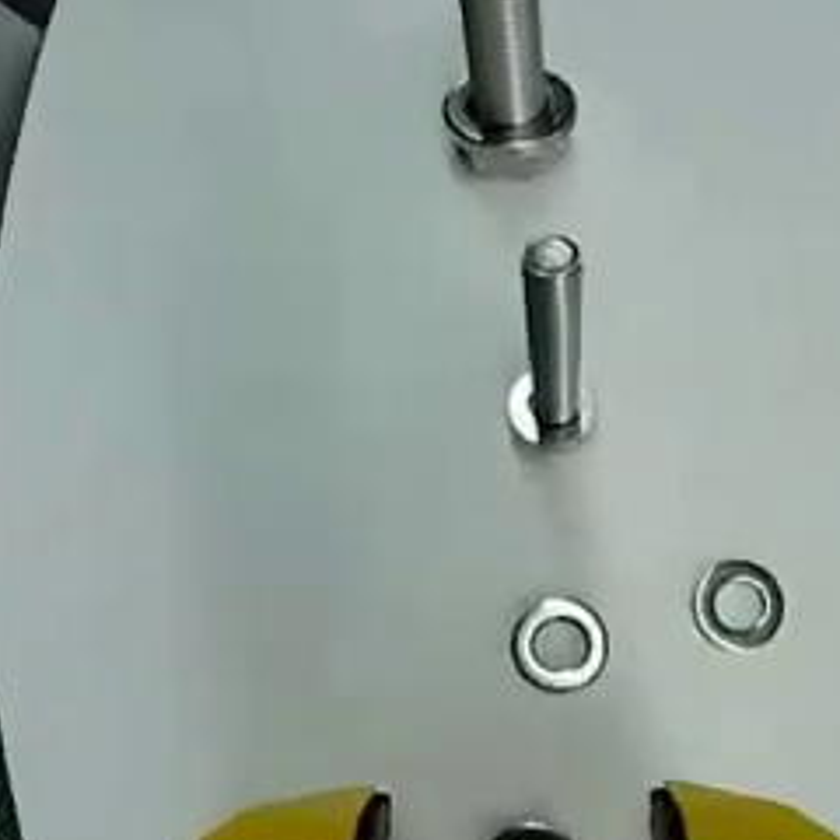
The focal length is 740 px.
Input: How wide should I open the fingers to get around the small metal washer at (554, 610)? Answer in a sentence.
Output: From the image, the width of the small metal washer at (554, 610) is estimated at 1.9 centimetres.
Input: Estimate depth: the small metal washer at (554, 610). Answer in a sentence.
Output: Seen from the camera, the small metal washer at (554, 610) lies at a depth of 15.2 centimetres.
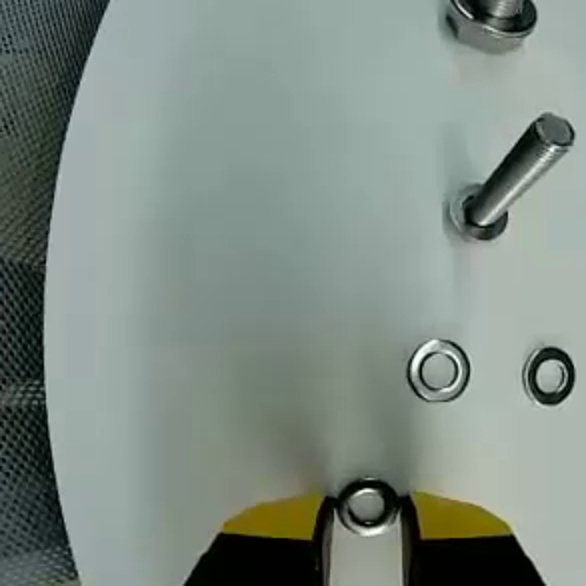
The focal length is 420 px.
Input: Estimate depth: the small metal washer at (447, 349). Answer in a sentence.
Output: Seen from the camera, the small metal washer at (447, 349) lies at a depth of 12.9 centimetres.
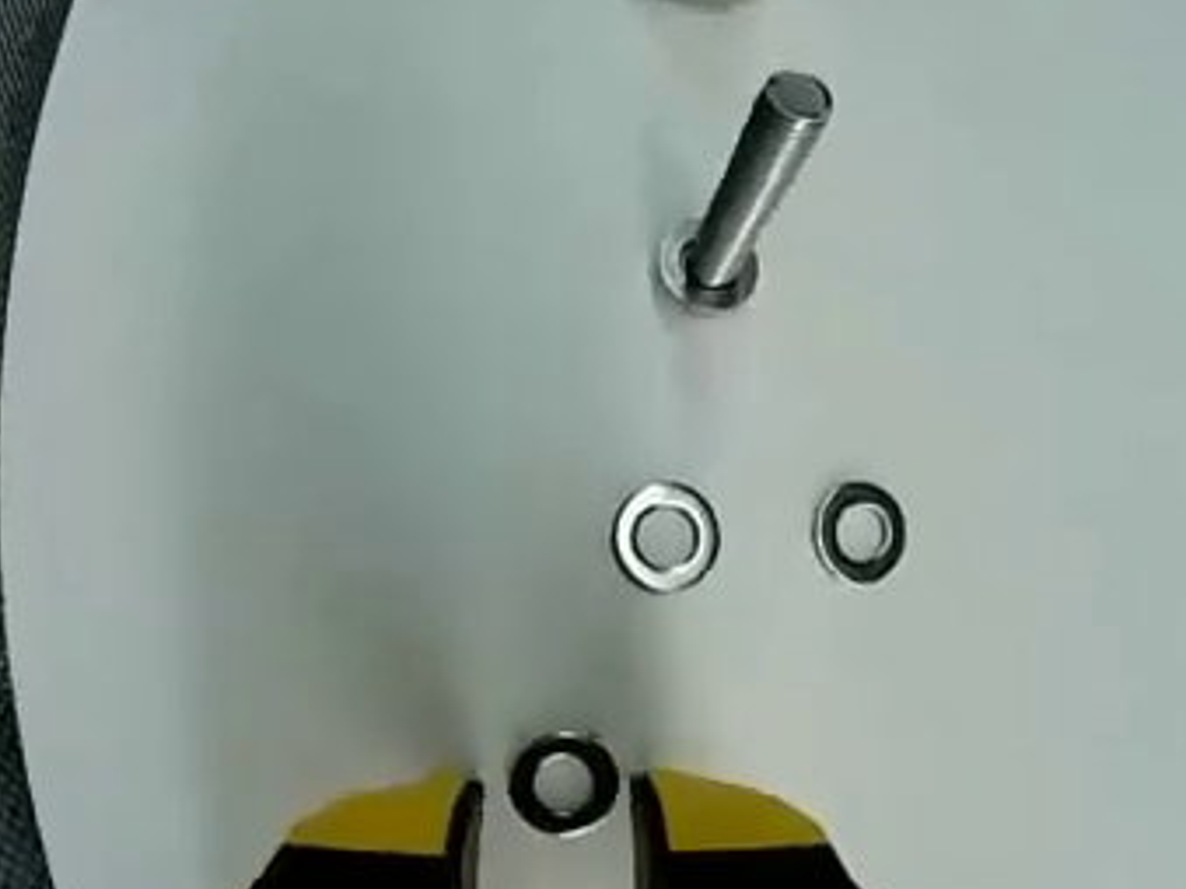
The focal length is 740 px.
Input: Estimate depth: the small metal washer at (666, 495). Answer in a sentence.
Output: Seen from the camera, the small metal washer at (666, 495) lies at a depth of 13.4 centimetres.
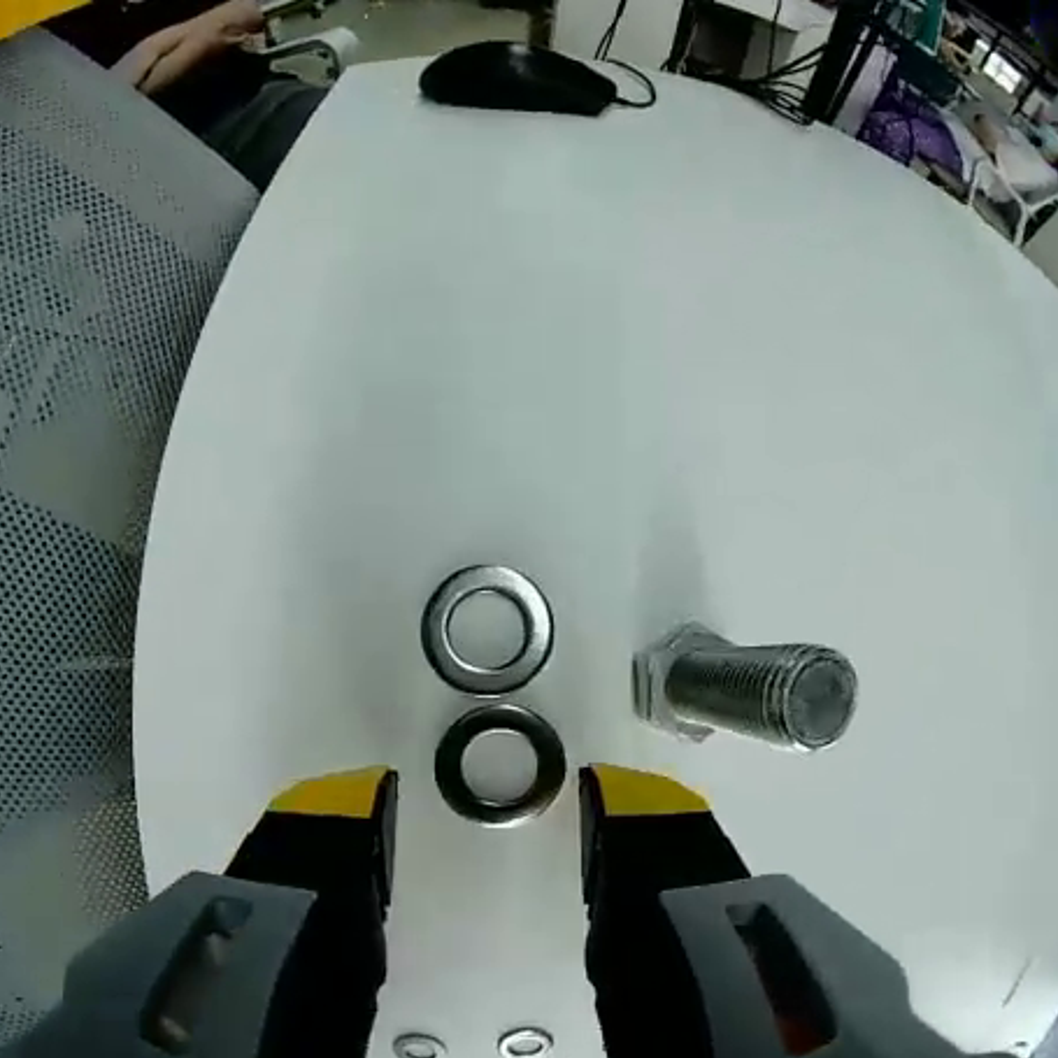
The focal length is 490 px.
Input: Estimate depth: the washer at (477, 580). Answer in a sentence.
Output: Seen from the camera, the washer at (477, 580) lies at a depth of 14.0 centimetres.
